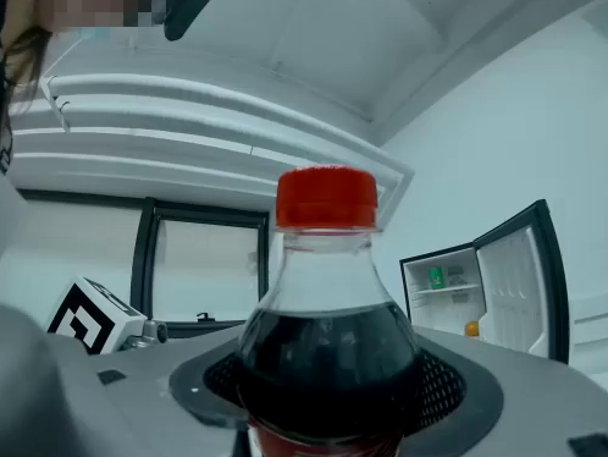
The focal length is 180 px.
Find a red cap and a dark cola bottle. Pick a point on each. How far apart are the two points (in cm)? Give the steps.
Red cap: pixel (325, 196), depth ≈ 6.7 cm
Dark cola bottle: pixel (327, 376), depth ≈ 5.8 cm
Difference across the image ≈ 6.7 cm
Depth difference = 6.7 − 5.8 = 0.9 cm
Distance = √(difference across the image² + depth difference²) = √(6.7² + 0.9²) = 6.8 cm
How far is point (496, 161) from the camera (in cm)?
90.5
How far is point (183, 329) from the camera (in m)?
0.915
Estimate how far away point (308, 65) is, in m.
1.471
